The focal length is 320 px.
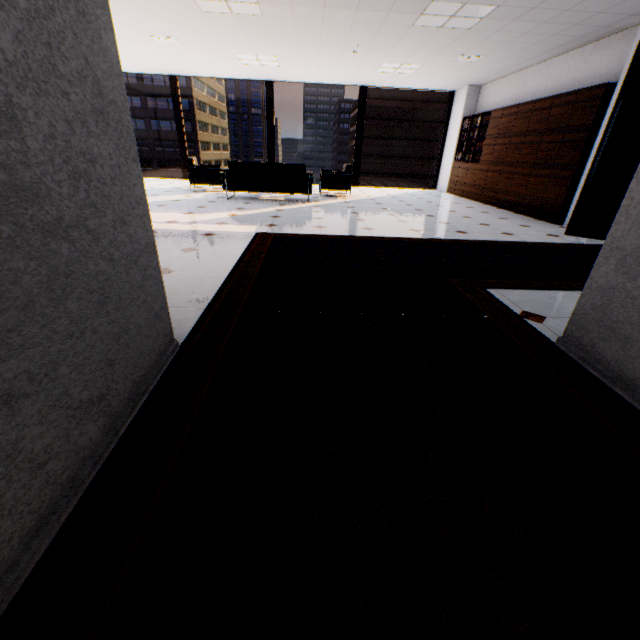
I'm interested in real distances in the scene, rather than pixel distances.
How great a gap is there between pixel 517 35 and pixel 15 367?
8227 millimetres

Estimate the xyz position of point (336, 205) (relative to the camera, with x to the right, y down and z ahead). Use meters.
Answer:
(0.37, -2.56, 7.17)

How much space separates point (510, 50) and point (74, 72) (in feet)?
27.8

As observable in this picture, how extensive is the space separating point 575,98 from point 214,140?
80204 mm

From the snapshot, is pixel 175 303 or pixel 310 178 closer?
pixel 175 303

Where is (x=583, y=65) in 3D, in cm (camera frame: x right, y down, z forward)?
(494, -477, 600)

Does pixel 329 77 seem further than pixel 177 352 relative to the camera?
Yes

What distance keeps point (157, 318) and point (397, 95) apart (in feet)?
230

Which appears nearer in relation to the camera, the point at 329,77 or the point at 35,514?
the point at 35,514

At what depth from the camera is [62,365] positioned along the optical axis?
950mm

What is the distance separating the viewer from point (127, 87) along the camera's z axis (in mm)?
57219

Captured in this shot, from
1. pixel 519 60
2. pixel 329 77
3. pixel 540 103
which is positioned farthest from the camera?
pixel 329 77

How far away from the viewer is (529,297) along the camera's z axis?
107 inches

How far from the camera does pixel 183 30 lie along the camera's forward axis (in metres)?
6.14

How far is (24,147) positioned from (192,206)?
5966mm

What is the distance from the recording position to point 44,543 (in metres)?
0.88

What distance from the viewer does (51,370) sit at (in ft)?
2.98

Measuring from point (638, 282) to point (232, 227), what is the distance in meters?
4.40

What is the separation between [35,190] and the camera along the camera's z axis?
2.76 ft

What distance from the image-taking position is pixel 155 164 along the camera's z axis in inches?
2480

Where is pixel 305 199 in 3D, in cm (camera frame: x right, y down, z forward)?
(-36, -296, 787)

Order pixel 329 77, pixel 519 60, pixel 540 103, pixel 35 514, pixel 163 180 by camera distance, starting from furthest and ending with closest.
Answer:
pixel 163 180 > pixel 329 77 > pixel 519 60 > pixel 540 103 > pixel 35 514

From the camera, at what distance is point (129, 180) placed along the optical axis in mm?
1282
